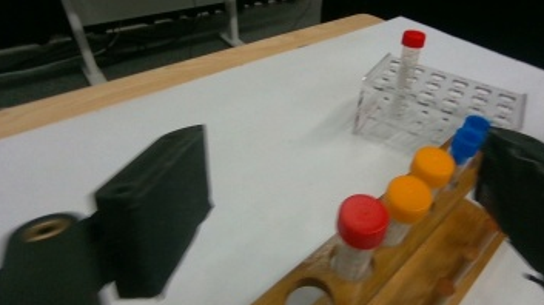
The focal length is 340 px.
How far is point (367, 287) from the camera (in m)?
0.159
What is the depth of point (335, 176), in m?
0.336
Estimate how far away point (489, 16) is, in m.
1.016
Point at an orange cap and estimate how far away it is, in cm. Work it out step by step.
Pixel: (432, 164)
Edges: (415, 157), (451, 175)
Size in the image = sqrt((451 - 415)^2 + (175 - 157)^2) = 40 px
Actual size ≈ 2.0 cm
Depth = focal length * actual size / size in the image = 340 * 2.0 / 40 = 17.0 cm
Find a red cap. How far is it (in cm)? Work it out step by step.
Pixel: (362, 227)
Edges: (362, 194), (362, 248)
Size in the image = 248 - 194 = 54 px
Actual size ≈ 2.2 cm
Depth = focal length * actual size / size in the image = 340 * 2.2 / 54 = 13.9 cm
